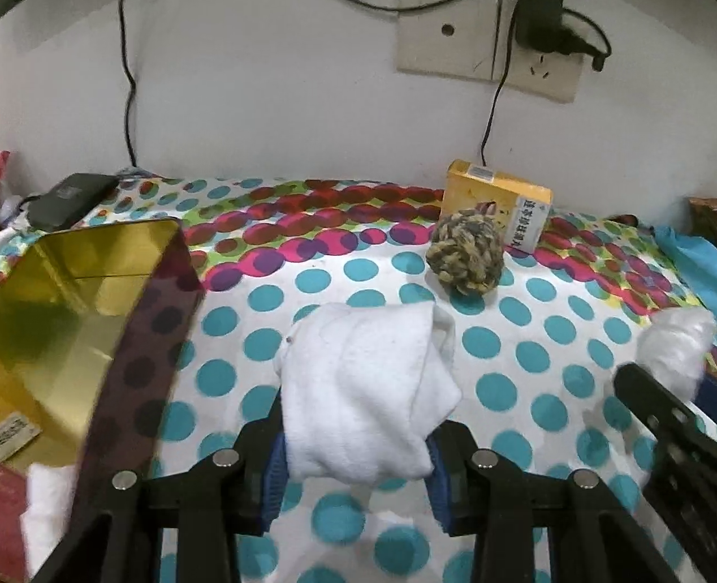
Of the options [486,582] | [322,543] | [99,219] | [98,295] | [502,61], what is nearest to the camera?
[486,582]

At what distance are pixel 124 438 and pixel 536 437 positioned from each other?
0.204 m

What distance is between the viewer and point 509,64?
232mm

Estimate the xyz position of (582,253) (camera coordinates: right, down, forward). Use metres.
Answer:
(0.204, -0.036, 0.268)

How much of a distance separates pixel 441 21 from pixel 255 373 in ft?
0.991

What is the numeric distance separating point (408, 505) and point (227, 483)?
0.100 meters

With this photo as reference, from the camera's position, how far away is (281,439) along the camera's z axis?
85mm

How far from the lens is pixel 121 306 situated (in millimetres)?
208

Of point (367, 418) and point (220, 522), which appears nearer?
point (220, 522)

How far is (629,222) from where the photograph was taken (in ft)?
1.043

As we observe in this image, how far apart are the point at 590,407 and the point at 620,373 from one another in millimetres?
48

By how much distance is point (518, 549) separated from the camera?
4.5cm

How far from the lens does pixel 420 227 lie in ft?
0.934

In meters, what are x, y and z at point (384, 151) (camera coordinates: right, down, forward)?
(0.026, -0.137, 0.320)

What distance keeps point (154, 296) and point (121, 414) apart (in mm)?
65

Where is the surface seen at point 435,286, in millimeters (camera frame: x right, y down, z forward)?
(53, -3, 235)

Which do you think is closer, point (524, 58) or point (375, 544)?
point (375, 544)

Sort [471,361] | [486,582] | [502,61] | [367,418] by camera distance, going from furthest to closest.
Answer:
[502,61], [471,361], [367,418], [486,582]

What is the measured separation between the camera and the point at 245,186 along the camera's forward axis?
33.5 centimetres

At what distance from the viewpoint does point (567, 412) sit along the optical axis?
164mm

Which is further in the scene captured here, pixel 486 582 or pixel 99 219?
pixel 99 219

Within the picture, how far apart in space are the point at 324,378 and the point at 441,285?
6.36 inches

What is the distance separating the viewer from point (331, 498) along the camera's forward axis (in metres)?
0.136
